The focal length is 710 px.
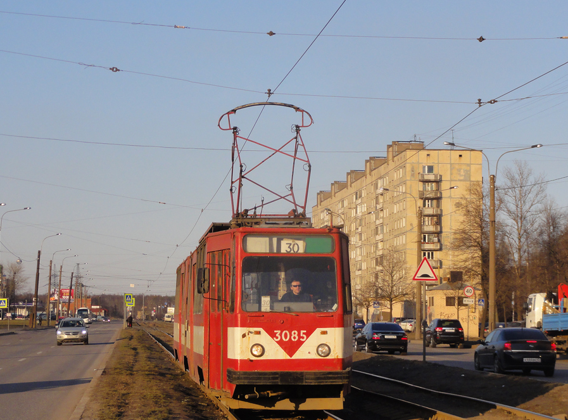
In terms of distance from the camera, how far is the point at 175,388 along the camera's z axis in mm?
15851

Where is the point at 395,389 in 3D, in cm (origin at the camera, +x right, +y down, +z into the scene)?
(273, 440, 1740)

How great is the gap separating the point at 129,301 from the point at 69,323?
22696 millimetres

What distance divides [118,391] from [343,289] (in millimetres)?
5960

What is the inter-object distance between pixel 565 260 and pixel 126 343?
4048 cm

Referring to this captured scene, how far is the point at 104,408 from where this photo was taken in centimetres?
1176

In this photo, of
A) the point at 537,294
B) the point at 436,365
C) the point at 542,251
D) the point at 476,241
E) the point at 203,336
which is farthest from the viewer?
the point at 542,251

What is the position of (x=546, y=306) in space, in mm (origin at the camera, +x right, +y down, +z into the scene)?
(12498, 4580, 33694)

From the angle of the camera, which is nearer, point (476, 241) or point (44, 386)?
point (44, 386)

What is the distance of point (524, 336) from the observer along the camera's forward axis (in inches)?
833

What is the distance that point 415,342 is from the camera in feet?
153

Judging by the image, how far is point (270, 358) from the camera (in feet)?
34.6

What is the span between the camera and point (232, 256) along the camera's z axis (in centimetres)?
1103

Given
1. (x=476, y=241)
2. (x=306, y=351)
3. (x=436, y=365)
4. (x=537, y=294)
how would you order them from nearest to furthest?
(x=306, y=351) → (x=436, y=365) → (x=537, y=294) → (x=476, y=241)

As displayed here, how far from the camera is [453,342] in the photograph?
39.1 metres

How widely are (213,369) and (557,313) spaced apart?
23.6 metres

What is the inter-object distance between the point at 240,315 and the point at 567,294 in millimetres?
26339

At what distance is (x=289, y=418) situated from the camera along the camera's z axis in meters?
12.2

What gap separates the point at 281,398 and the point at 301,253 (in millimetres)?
2316

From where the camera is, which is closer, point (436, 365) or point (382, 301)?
point (436, 365)

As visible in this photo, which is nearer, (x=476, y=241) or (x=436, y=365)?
(x=436, y=365)

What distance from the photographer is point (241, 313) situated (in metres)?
10.6

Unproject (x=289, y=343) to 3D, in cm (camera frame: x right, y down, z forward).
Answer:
(8, 197, 1059)
